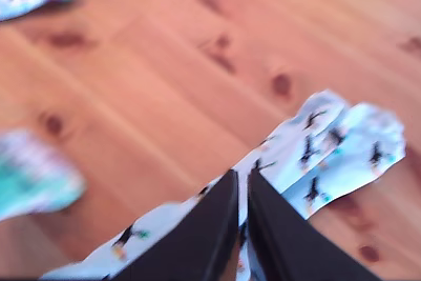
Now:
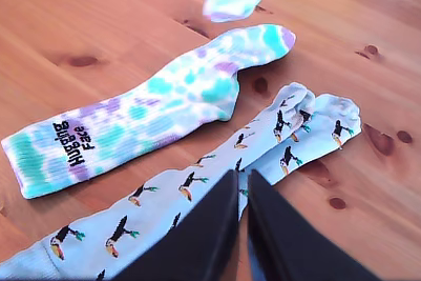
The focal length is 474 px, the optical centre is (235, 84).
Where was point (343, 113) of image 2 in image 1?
[383, 132]
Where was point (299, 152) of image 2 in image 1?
[328, 185]
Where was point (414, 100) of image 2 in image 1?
out of view
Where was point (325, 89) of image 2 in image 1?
[362, 96]
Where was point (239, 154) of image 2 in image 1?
hidden
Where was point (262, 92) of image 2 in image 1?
[284, 94]
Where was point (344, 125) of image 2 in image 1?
[384, 150]
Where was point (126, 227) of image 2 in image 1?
out of view
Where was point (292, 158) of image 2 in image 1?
[319, 193]
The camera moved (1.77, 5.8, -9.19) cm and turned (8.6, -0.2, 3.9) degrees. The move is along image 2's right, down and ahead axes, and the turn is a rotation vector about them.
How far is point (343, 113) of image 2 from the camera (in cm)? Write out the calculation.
Match in image 1: (383, 132)
Lens distortion: small
With the camera's turn undone = (383, 132) rotated by (-8.6, 0.2, -3.9) degrees = (394, 195)
Parallax in y = 195 − 113 = 82 px
Pixels from centre = 195 − 84 = 111 px
Depth = (focal length × move down − pixels from centre × move ahead) ÷ parallax = (474 × 5.8 − 111 × (-9.19)) ÷ 82 = (2749.2 − (-1020.09)) ÷ 82 = 3769.29 ÷ 82 = 46.0 cm
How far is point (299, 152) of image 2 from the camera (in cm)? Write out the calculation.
Match in image 1: (328, 185)
Lens distortion: small
With the camera's turn undone = (328, 185) rotated by (-8.6, 0.2, -3.9) degrees = (343, 255)
Parallax in y = 255 − 152 = 103 px
Pixels from centre = 255 − 84 = 171 px
Depth = (focal length × move down − pixels from centre × move ahead) ÷ parallax = (474 × 5.8 − 171 × (-9.19)) ÷ 103 = (2749.2 − (-1571.49)) ÷ 103 = 4320.69 ÷ 103 = 41.9 cm
